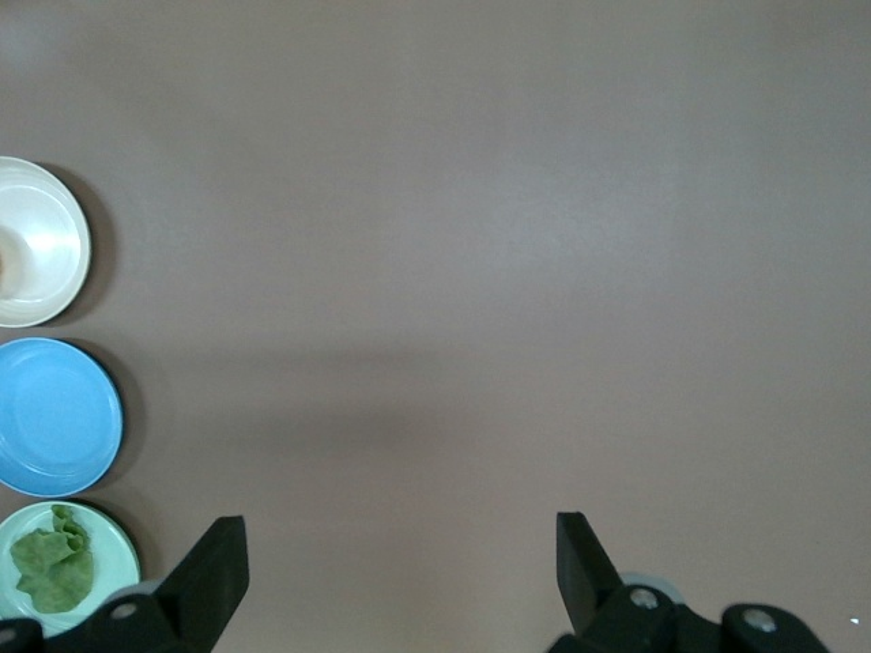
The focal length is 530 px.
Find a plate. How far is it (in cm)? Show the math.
Position in the image: (59, 397)
Edge pixels: (61, 342), (61, 495)
Span in the image = 495 − 342 = 153 px
True span ≈ 18.0 cm
Depth = focal length × true span / span in the image = 530 × 18.0 / 153 = 62.4 cm
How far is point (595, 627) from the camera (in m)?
0.095
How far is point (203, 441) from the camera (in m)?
0.598
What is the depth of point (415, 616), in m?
0.609
